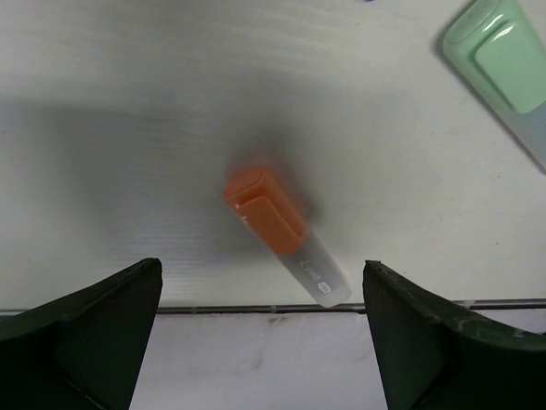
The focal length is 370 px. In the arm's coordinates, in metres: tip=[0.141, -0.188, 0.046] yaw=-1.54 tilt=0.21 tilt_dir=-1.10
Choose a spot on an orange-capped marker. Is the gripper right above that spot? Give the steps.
Orange-capped marker: at (279, 232)
Where the gripper would land: (253, 231)
Error right in the picture ≈ 0.012 m
Error up in the picture ≈ -0.002 m
Picture right, in the arm's axes = (cos(yaw), sin(yaw)) = (cos(-1.54), sin(-1.54)) = (0.031, -1.000)
Picture up, in the arm's axes = (-sin(yaw), cos(yaw)) = (1.000, 0.031)
Move = error right · picture right + error up · picture up = 0.012 · (0.031, -1.000) + (-0.002) · (1.000, 0.031) = (-0.002, -0.012) m
Target = tip + move = (0.141, -0.188) + (-0.002, -0.012) = (0.139, -0.200) m
Length of the move = √((-0.002)² + (-0.012)²) = 0.012 m
Lined up (within 0.02 m)? 0.012 < 0.02, so yes
